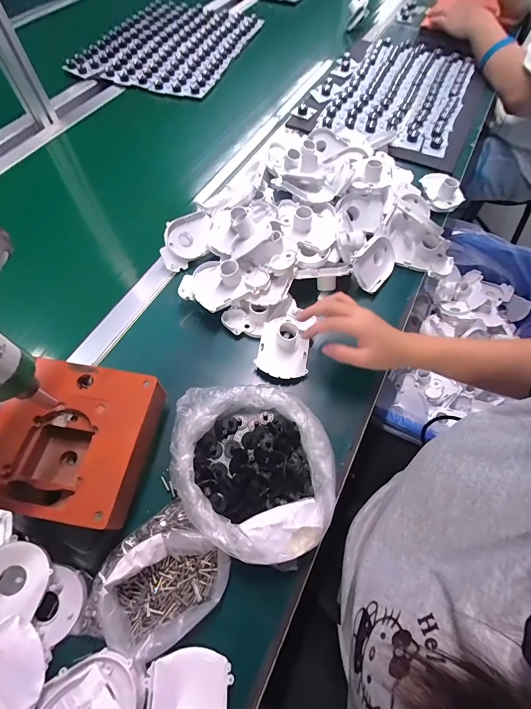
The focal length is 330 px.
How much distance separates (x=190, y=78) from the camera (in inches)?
29.71

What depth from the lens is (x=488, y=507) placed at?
230mm

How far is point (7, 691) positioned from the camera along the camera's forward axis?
258mm

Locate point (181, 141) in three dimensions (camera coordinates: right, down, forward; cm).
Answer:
(-22.3, -56.2, 87.3)

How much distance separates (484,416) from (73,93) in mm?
1026

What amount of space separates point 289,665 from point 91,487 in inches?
15.11

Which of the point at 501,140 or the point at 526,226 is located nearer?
the point at 501,140

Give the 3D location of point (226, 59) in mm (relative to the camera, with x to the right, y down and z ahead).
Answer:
(-95, -725, 813)

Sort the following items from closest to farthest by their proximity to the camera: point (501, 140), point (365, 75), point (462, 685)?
point (462, 685) → point (365, 75) → point (501, 140)

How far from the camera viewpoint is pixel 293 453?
38.5 centimetres

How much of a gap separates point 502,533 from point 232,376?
320 millimetres

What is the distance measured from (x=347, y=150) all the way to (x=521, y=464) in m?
0.587

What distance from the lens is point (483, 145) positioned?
85.2 centimetres

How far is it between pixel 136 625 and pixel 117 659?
30mm

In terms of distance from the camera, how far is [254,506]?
0.355 meters

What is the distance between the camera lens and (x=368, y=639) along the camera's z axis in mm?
247

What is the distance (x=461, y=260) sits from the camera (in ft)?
2.562

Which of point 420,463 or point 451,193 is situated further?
point 451,193

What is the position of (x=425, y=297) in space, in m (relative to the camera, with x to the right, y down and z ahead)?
(0.373, -0.131, 0.768)

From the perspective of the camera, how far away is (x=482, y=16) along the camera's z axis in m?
0.743

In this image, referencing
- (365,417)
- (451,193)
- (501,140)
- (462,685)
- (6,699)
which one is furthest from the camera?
(501,140)

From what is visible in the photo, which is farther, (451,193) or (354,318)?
(451,193)

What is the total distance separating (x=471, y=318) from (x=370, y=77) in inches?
23.92
